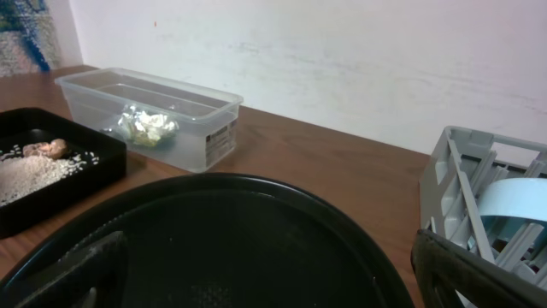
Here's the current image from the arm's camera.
Measured from the fingertips, the round tray at pixel (240, 243) is 237mm away.
